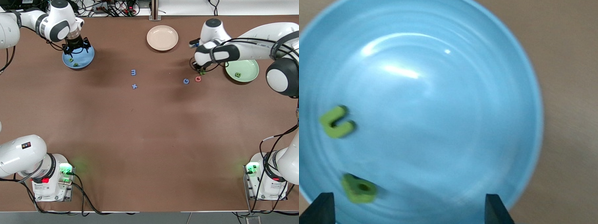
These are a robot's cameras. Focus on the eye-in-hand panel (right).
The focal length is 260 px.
Please check if the fingers are aligned to the blue plate at (429, 115) within 30 mm. Return a boolean. False
In gripper-forward terms, how far away is the blue plate at (429, 115) from the tips? About 46 mm
